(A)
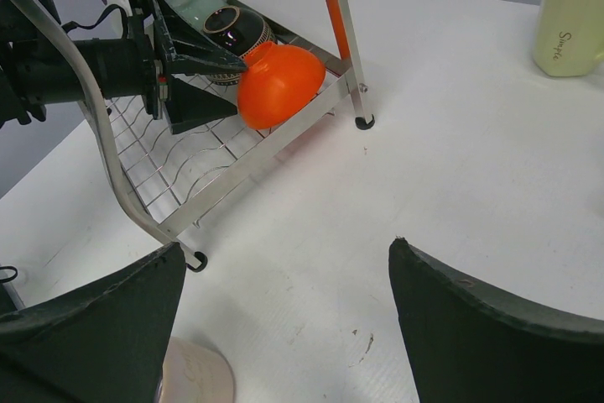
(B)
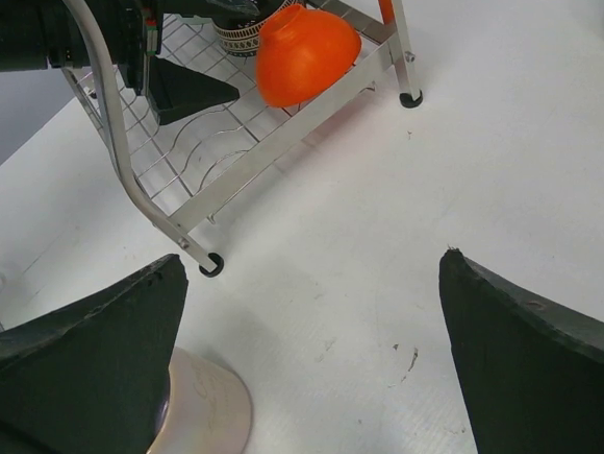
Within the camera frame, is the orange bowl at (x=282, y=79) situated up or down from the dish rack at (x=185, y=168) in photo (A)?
Up.

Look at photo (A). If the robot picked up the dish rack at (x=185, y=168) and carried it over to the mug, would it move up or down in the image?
Up.

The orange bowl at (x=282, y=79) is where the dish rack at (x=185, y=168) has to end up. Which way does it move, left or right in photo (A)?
Right.

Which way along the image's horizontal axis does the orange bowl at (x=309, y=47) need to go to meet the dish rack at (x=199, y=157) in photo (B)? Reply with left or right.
Left.

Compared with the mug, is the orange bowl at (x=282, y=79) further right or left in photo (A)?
Left.

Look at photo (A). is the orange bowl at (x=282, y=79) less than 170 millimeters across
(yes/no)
Yes.

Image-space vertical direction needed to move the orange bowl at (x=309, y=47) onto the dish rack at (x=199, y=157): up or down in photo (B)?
Down.

